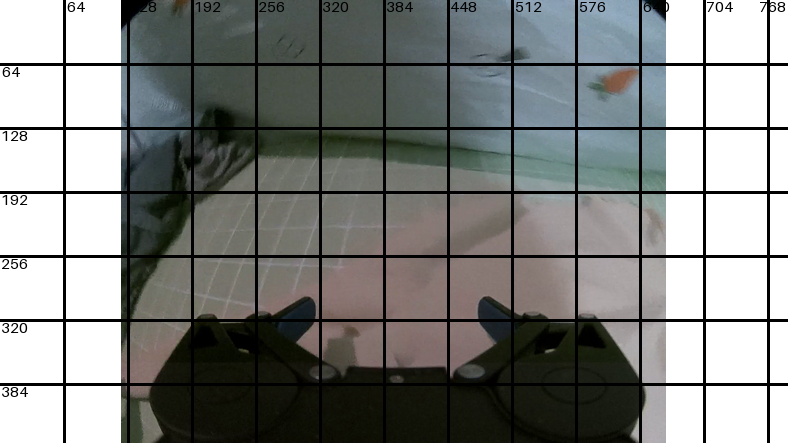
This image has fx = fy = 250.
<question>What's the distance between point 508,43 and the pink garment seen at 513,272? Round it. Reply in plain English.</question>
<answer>They're about 7 inches apart.</answer>
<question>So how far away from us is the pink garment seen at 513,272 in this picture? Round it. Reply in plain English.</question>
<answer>Close to 7 inches.</answer>
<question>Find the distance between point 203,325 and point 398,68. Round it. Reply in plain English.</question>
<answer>About 9 inches, straight-line.</answer>
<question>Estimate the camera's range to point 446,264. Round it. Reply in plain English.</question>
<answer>It's about 8 inches away.</answer>
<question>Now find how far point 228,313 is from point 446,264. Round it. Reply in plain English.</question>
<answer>approx 8 inches</answer>
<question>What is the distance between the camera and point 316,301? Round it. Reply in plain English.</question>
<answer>Somewhere near 7 inches.</answer>
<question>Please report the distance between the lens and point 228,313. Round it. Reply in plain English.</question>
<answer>The camera is 7 inches from point 228,313.</answer>
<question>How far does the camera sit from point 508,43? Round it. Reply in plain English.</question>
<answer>It's 6 inches away.</answer>
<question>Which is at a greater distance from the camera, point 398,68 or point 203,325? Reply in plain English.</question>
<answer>Point 398,68 is the farther one.</answer>
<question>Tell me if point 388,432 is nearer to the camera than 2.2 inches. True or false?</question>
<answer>True</answer>
